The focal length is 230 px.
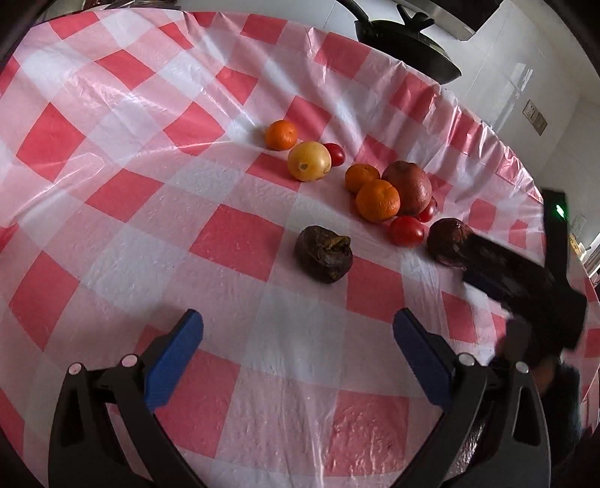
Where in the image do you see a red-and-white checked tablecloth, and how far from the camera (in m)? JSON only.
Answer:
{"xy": [233, 240], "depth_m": 0.158}

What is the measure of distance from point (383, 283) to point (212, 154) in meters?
0.211

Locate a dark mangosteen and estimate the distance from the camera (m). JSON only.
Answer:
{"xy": [324, 253], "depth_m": 0.150}

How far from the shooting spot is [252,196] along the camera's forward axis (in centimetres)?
19.6

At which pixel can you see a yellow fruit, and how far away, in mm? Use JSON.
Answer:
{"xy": [309, 161], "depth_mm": 213}

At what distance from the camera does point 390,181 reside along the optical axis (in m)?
0.231

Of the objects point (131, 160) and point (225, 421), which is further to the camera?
point (131, 160)

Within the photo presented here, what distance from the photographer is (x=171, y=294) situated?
117 mm

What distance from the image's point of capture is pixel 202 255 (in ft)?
0.465

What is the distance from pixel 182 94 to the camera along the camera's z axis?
0.179 meters

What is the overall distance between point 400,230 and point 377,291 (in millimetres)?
74

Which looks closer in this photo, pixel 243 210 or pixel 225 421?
pixel 225 421

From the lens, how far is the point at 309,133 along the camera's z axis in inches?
11.14

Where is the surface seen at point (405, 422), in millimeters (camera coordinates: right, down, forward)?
(69, 114, 106)

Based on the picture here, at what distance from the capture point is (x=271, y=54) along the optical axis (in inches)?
8.70

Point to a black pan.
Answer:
[405, 41]

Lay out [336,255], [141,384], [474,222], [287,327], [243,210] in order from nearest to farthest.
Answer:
[141,384] < [287,327] < [336,255] < [243,210] < [474,222]

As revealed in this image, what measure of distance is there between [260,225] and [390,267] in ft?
0.395

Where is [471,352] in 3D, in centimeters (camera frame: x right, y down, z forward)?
(16.9, 10.4, 16.1)

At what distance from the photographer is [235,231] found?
0.164 meters

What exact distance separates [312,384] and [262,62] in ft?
1.123

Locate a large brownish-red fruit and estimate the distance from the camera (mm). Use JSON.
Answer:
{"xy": [408, 186], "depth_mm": 221}
